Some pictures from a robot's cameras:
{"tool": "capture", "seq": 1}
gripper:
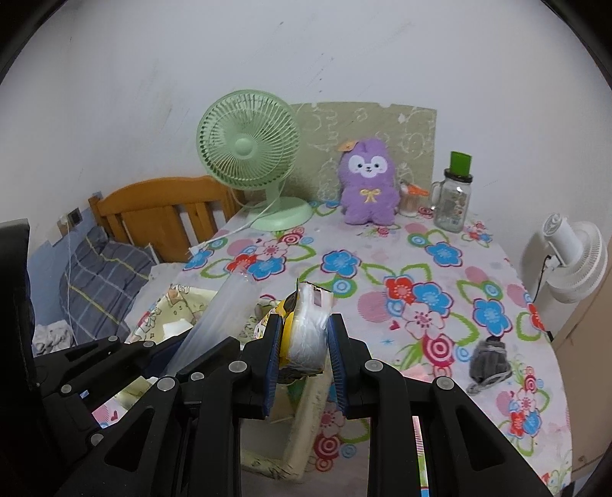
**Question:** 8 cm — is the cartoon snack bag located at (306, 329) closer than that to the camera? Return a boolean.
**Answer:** False

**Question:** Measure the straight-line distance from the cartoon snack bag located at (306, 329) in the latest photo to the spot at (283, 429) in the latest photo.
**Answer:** Approximately 16.6 cm.

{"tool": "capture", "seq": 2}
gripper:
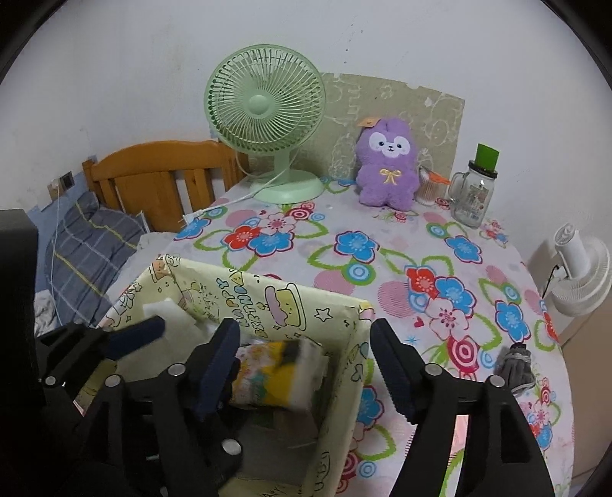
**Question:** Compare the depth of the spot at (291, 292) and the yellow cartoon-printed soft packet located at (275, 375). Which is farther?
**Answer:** The spot at (291, 292).

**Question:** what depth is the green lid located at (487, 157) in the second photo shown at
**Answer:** Approximately 34.0 cm.

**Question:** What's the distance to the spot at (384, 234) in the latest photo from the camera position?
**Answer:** Approximately 40.1 cm.

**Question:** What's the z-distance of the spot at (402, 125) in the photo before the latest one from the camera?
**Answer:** Approximately 49.4 cm.

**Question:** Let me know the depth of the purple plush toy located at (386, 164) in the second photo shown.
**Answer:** Approximately 43.4 cm.

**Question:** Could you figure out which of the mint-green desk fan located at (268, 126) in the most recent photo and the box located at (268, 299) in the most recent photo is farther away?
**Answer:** The mint-green desk fan.

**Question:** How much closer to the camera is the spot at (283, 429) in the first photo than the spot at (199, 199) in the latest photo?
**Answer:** 51.8 cm.

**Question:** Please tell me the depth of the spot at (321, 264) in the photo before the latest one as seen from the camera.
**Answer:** Approximately 43.0 cm.

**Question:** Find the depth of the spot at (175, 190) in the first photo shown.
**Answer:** Approximately 71.0 cm.

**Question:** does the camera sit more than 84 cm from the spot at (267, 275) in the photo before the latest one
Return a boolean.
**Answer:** False

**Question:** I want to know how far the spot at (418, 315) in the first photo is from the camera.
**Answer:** Approximately 30.9 cm.

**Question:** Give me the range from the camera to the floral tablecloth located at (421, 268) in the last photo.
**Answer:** Approximately 33.3 cm.

